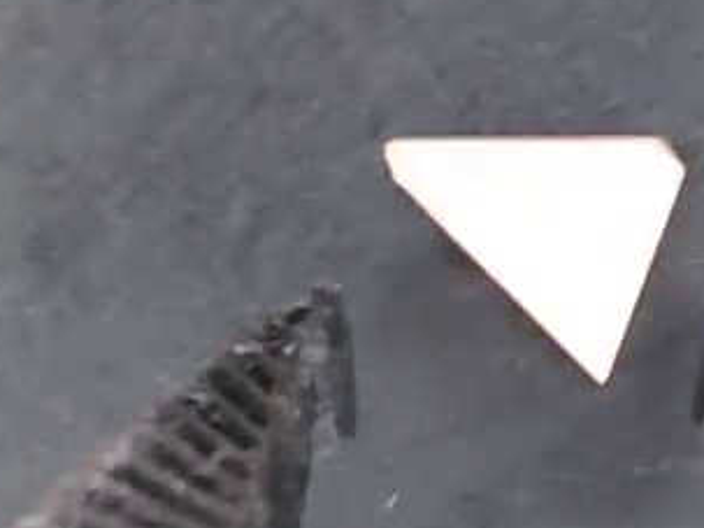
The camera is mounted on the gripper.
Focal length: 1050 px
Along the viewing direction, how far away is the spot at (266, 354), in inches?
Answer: The camera is 4.5 in from the spot at (266, 354).
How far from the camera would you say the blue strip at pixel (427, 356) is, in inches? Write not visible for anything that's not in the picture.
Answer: not visible
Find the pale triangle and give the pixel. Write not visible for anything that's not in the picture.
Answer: (551, 215)
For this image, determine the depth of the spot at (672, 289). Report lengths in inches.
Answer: The camera is 5.5 in from the spot at (672, 289).
